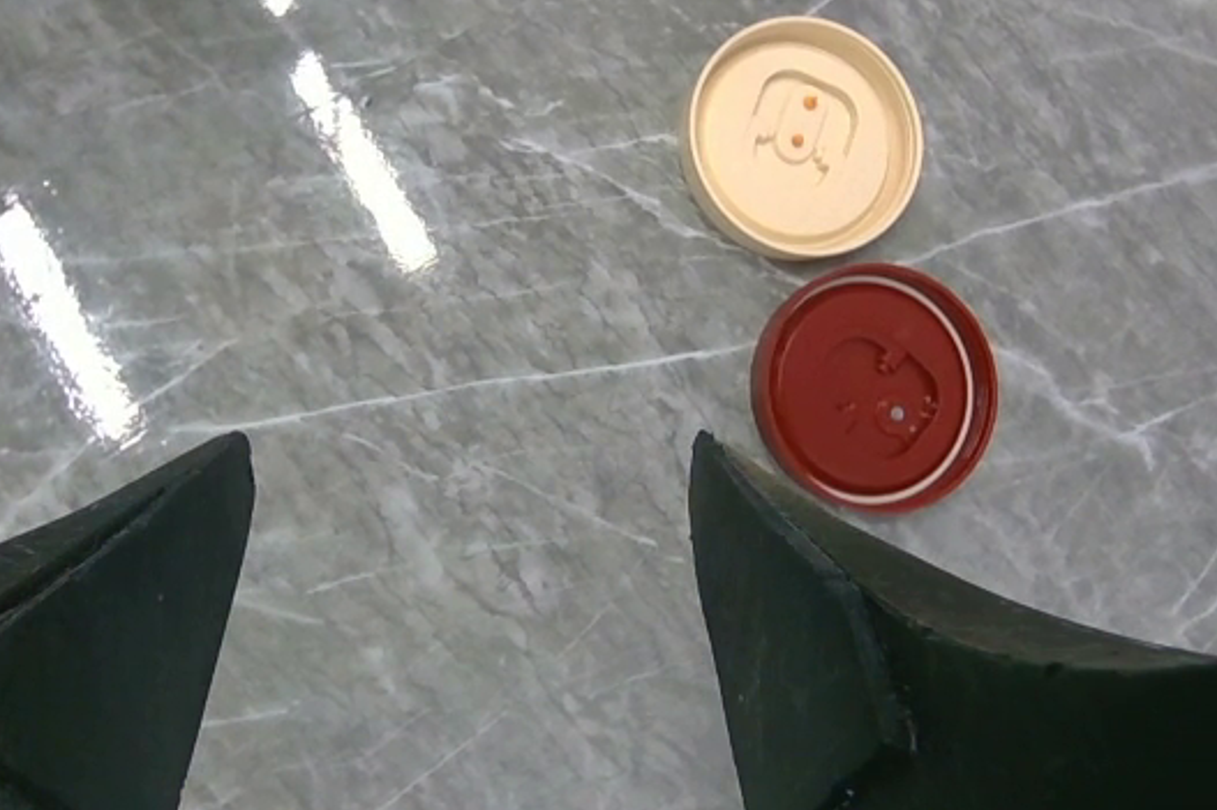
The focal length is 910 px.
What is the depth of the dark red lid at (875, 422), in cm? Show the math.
Physical span ≈ 11.8 cm
Endpoints: (875, 264), (875, 511)
Span in pixels = 511 - 264 = 247 px
Depth = focal length · physical span / span in pixels = 910 · 11.8 / 247 = 43.5 cm
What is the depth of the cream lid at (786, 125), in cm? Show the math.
Physical span ≈ 11.6 cm
Endpoints: (716, 54), (887, 226)
Span in pixels = √((887 - 716)² + (226 - 54)²) = 243 px
Depth = focal length · physical span / span in pixels = 910 · 11.6 / 243 = 43.4 cm
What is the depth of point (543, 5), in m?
0.439
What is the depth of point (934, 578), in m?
0.089
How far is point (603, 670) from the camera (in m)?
0.414
